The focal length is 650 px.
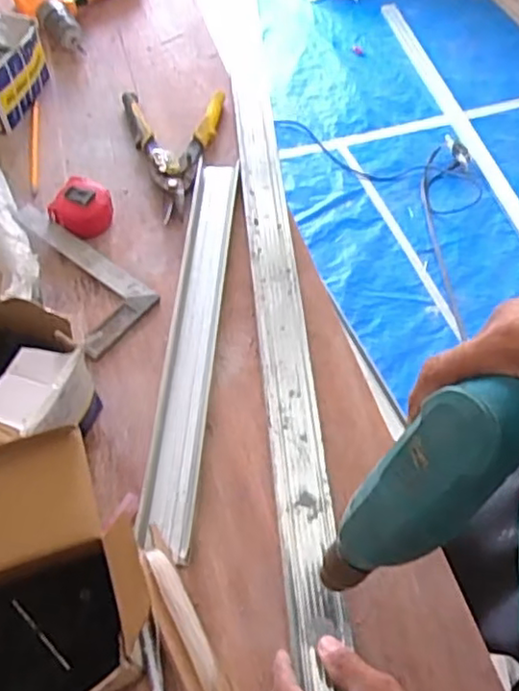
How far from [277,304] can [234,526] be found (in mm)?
231

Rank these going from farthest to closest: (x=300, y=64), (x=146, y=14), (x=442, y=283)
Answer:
1. (x=300, y=64)
2. (x=442, y=283)
3. (x=146, y=14)

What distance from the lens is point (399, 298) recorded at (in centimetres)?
156.0

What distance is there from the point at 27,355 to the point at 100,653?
249 mm

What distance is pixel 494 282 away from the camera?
5.259ft

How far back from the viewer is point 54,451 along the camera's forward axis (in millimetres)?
500

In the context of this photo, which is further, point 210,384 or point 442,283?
point 442,283

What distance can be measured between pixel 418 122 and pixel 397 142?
10.7cm

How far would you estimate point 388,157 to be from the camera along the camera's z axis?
181.4 cm

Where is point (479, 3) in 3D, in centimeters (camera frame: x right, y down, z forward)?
(71.0, -110.7, 207.4)

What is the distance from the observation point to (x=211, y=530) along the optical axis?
22.67 inches

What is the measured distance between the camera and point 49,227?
2.422ft

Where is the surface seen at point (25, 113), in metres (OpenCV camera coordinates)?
(-0.302, -0.299, 0.840)

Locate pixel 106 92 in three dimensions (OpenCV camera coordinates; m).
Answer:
(-0.208, -0.344, 0.881)

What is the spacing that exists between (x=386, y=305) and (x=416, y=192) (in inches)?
15.50

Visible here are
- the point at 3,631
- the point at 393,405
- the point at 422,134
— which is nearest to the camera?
the point at 3,631

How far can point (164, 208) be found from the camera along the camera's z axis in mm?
763

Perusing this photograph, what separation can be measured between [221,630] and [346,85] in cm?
178.6

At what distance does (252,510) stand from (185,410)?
0.118m

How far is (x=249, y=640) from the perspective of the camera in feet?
1.727

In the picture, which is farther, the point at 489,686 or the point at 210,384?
the point at 210,384

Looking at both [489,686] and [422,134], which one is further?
[422,134]

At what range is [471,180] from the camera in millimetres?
1743
